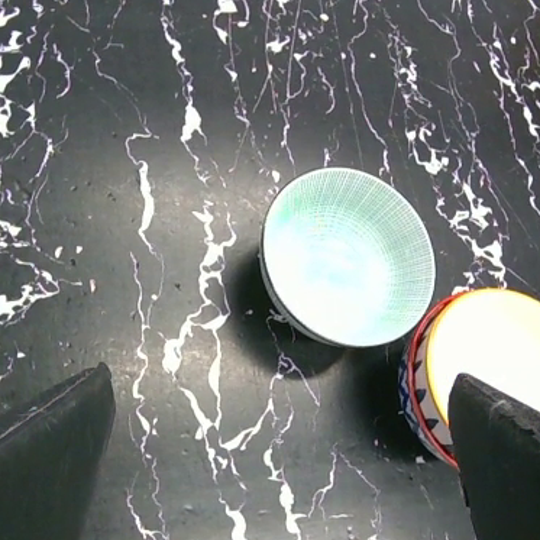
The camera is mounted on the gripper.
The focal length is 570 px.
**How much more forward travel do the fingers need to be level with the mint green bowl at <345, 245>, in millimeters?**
186mm

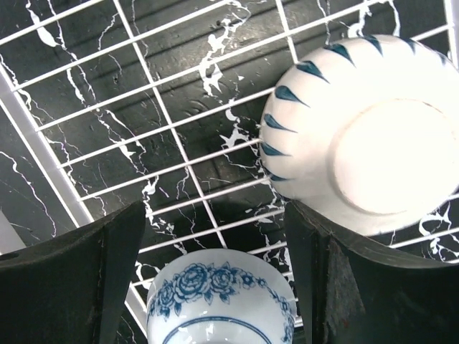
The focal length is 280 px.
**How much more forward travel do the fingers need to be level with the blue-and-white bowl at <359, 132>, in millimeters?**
10mm

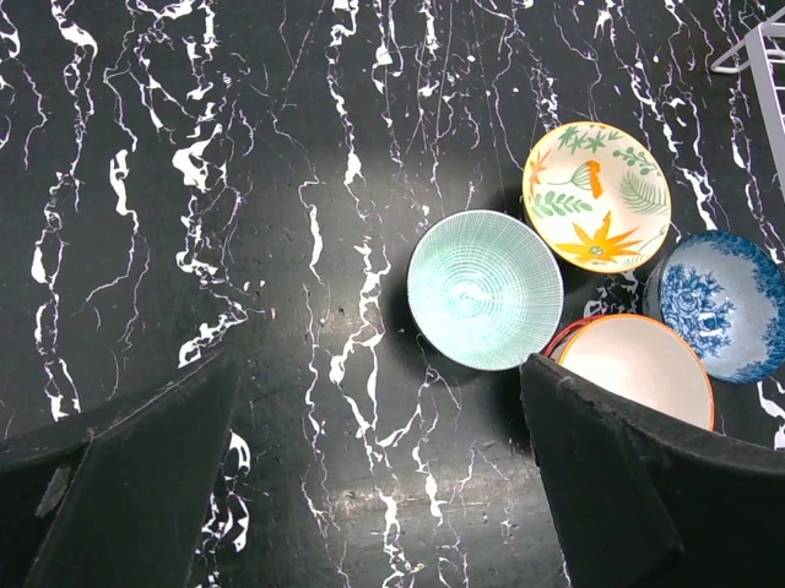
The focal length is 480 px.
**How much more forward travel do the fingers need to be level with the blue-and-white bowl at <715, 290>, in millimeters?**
183mm

